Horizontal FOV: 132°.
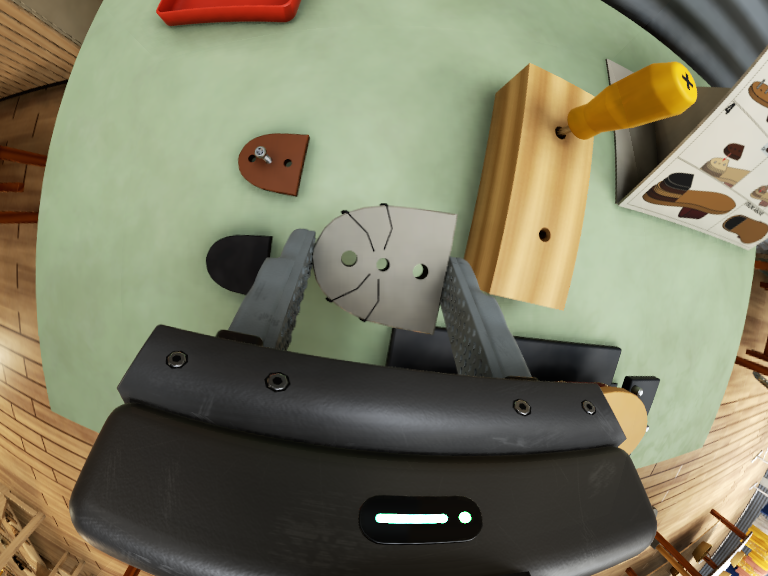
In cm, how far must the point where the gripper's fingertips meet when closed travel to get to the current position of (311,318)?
15.6

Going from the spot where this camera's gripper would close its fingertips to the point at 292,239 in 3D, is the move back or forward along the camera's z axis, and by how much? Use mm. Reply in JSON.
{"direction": "back", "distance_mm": 22}

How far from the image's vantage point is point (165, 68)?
23.5 centimetres

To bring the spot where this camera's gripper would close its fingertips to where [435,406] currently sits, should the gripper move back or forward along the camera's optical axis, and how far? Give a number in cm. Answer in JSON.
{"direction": "back", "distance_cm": 9.1}

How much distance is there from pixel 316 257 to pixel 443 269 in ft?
0.185

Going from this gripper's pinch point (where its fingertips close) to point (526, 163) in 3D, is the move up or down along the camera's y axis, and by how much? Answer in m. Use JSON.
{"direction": "up", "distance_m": 0.080}

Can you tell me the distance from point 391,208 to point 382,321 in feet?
0.164

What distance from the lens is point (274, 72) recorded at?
252 mm

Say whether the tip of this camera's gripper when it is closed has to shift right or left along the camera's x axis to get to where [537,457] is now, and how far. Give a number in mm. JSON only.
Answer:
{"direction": "right", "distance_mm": 32}

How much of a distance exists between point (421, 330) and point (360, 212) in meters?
0.060

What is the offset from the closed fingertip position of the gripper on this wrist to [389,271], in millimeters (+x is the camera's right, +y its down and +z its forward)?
(4, 5, -6)

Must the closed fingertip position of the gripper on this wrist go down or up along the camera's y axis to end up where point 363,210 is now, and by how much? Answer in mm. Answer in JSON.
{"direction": "up", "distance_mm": 21}

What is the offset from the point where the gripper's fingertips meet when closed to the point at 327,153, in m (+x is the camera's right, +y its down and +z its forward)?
(-0.047, -0.104, 0.118)

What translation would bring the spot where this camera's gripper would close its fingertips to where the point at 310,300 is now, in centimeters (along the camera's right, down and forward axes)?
(-6.2, 2.3, 13.5)

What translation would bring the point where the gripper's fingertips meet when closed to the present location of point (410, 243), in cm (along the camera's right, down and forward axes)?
(1.4, -0.8, -0.7)

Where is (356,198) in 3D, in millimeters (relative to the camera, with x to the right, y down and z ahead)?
(-24, -77, 279)

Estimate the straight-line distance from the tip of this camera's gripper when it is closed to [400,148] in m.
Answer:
0.167

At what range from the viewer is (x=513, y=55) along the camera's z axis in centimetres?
27.1

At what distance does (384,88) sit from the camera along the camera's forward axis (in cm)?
26.6

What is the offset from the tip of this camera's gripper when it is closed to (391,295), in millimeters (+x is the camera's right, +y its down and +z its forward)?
(5, 15, -5)
